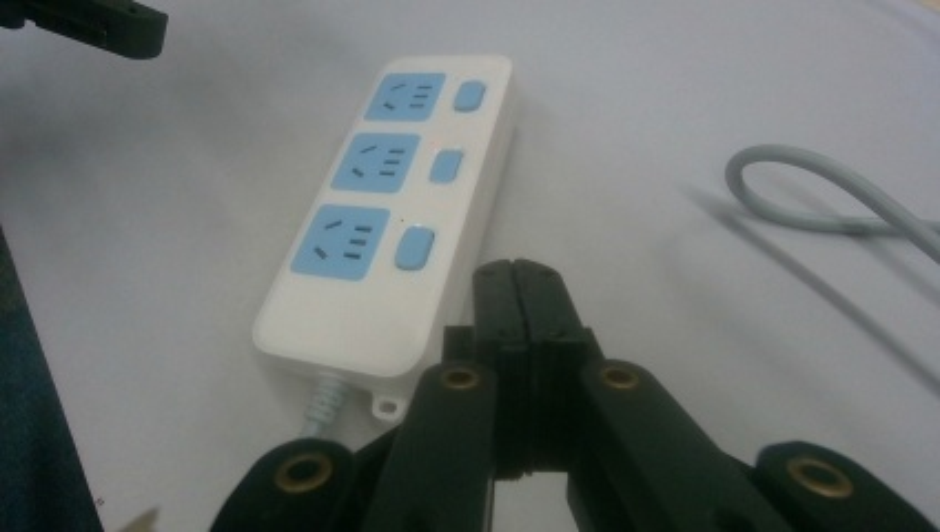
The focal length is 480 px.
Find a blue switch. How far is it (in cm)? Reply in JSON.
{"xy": [415, 242], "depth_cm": 18.4}
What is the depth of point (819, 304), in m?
0.208
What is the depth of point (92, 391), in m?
0.199
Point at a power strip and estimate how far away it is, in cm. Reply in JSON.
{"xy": [366, 295], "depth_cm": 17.8}
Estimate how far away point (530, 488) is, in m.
0.177
